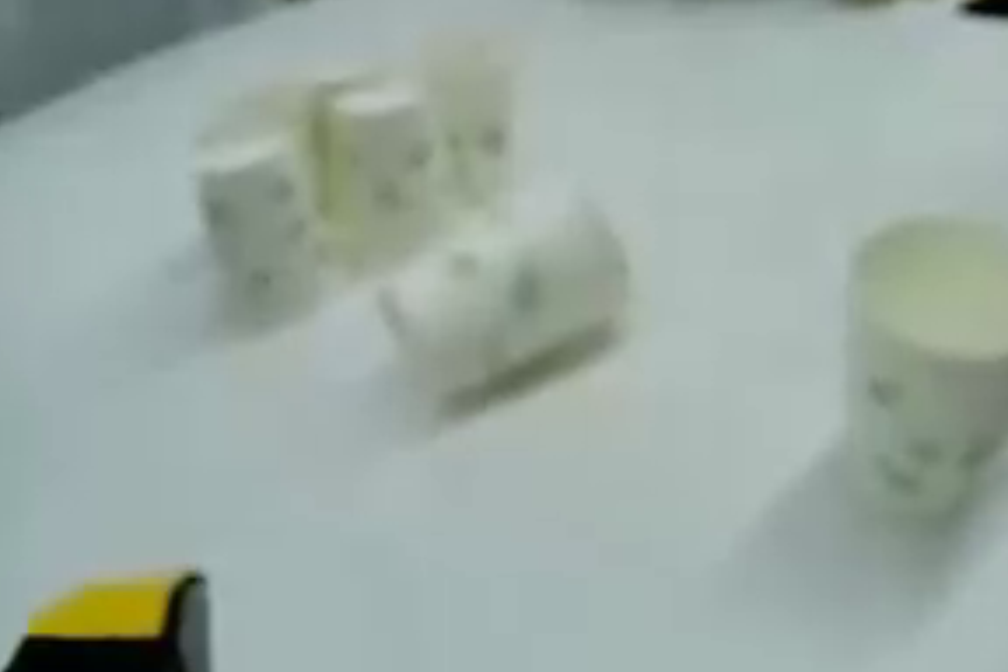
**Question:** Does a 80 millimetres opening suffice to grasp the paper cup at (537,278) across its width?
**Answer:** yep

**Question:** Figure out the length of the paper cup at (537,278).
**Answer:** 92 millimetres

